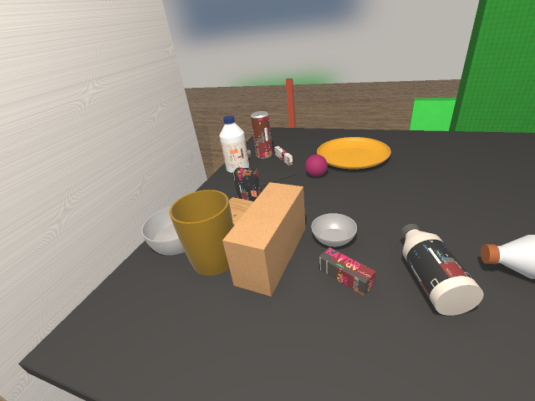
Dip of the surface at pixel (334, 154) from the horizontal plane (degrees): 2
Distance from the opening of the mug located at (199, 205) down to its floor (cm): 12.3
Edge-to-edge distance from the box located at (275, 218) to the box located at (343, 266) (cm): 5.5
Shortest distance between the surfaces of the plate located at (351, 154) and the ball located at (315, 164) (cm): 1.3
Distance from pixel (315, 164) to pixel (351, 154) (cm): 18.0
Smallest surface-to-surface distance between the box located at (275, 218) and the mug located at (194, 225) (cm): 1.8
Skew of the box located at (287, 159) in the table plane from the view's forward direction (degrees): 21
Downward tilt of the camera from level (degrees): 33
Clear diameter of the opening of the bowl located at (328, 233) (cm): 8.2
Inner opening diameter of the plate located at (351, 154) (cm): 19.6
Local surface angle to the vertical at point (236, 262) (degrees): 0
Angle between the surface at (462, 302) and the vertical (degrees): 0
